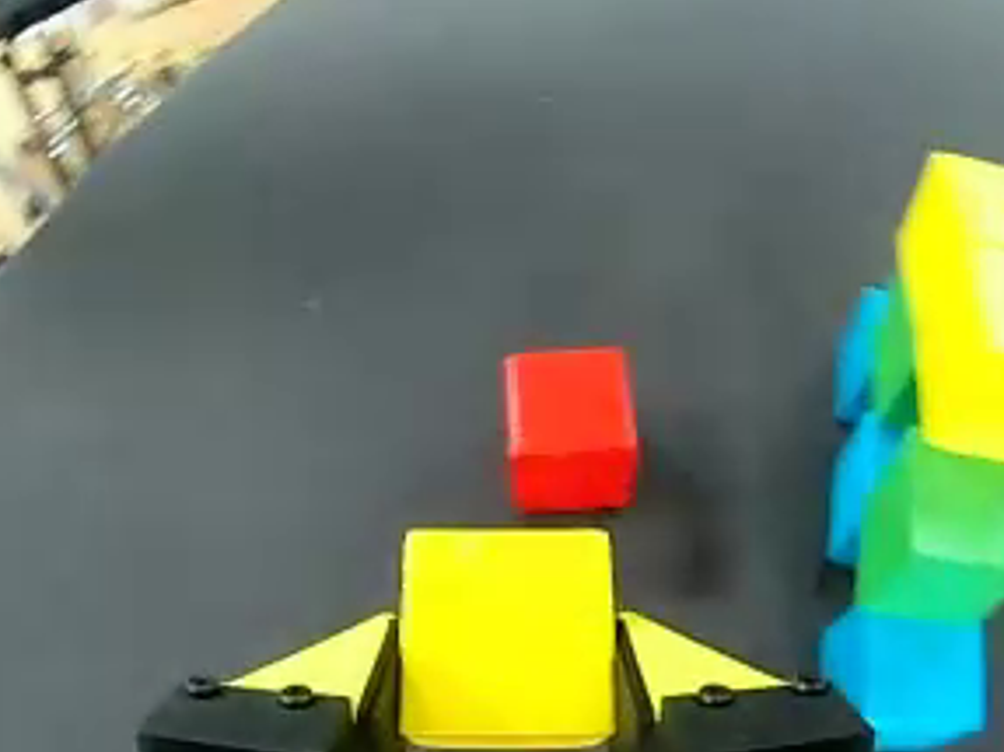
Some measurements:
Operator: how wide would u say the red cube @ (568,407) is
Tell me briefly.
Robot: The red cube @ (568,407): about 3.0 centimetres.
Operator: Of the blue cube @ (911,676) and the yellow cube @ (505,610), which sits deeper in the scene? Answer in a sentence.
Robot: The blue cube lies farther out.
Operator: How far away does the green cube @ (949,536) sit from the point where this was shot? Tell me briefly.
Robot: Estimated at 12.0 centimetres.
